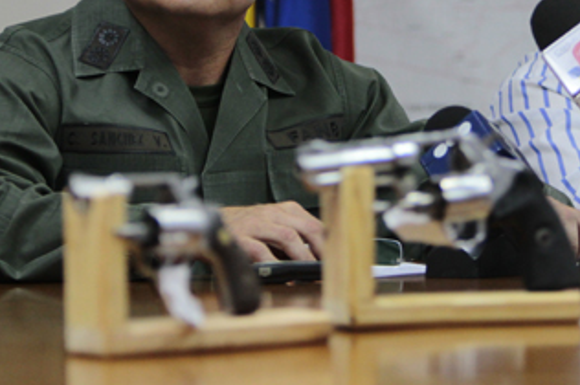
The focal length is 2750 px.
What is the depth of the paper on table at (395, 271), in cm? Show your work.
Endpoints: (372, 272), (426, 268)
Real span ≈ 4.3 cm
Span in the image = √((426 - 372)² + (272 - 268)²) = 54 px
Distance = focal length × real span / span in the image = 2750 × 4.3 / 54 = 219.0 cm
